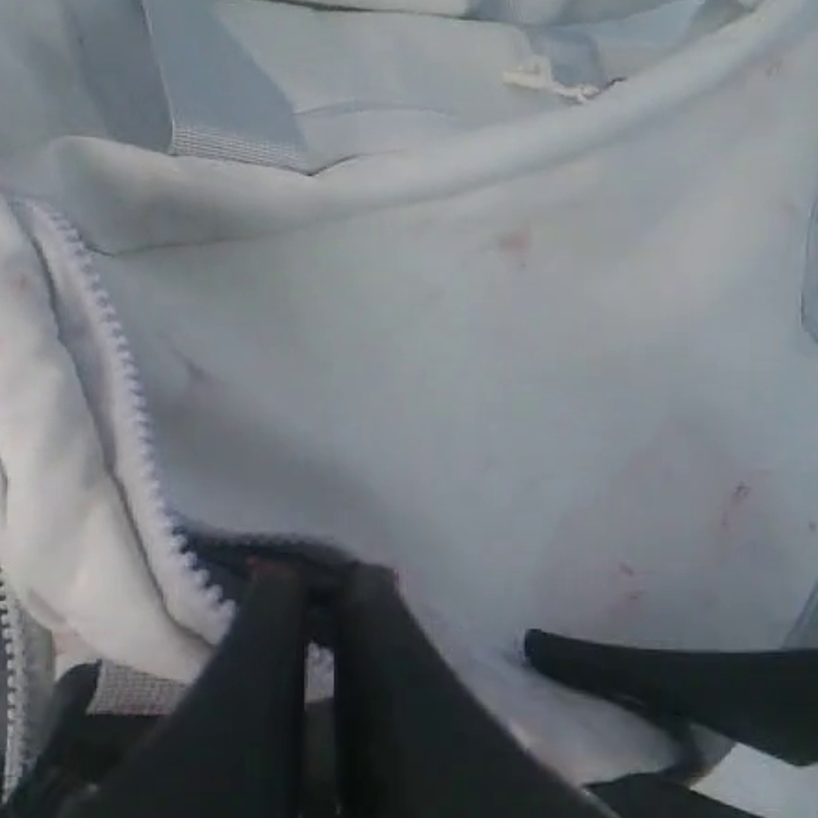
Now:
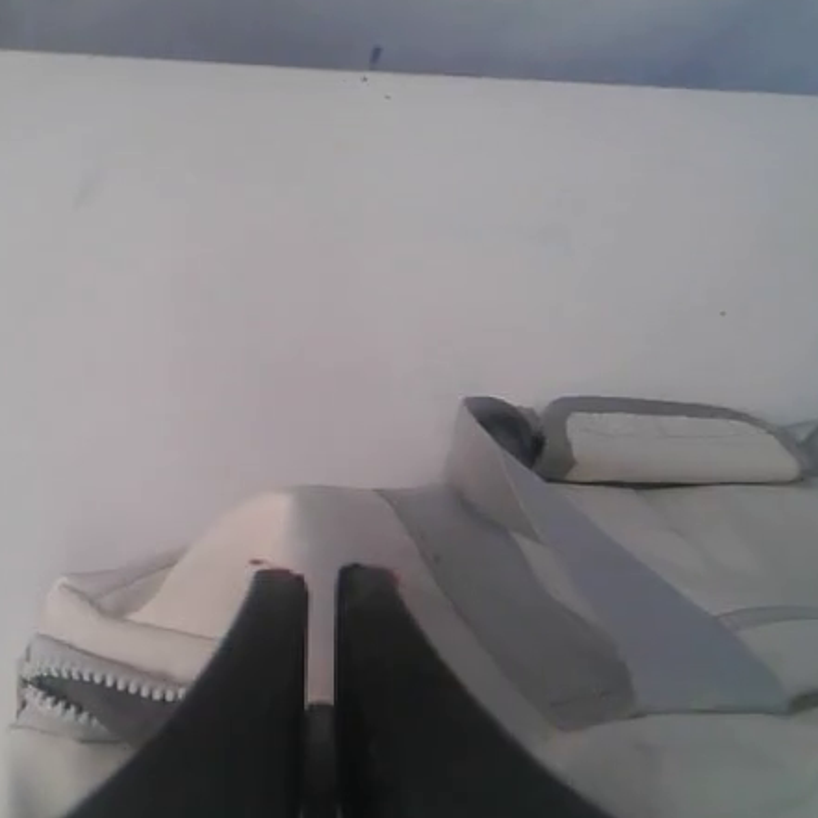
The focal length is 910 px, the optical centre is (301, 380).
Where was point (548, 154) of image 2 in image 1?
out of view
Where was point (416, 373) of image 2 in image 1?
out of view
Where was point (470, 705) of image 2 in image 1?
on the gripper
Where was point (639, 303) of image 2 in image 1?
out of view
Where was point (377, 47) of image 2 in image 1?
out of view
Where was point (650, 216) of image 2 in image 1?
out of view
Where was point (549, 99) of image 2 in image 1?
out of view
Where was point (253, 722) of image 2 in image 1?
on the gripper
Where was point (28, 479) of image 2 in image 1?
out of view
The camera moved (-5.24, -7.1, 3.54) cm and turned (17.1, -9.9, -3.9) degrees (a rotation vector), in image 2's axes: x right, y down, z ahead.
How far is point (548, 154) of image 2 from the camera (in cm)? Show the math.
Match in image 1: out of view, so can't triangulate
Estimated depth ≈ 47.8 cm
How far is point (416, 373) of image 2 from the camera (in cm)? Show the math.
Match in image 1: out of view, so can't triangulate
Estimated depth ≈ 38.9 cm
